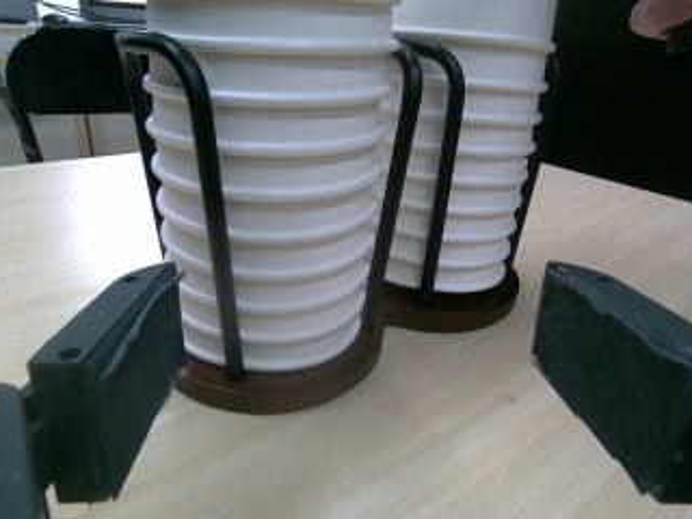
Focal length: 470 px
d(pixel <293, 286>, pixel <44, 247>) (millimeters): 204
extra depth of pixel <22, 154> over pixel <290, 301> (millimeters): 1107
depth to pixel <44, 247> (millimeters): 279
pixel <293, 286> depth value (millimeters): 168
lens-to-pixel <247, 277> distance (millimeters): 160
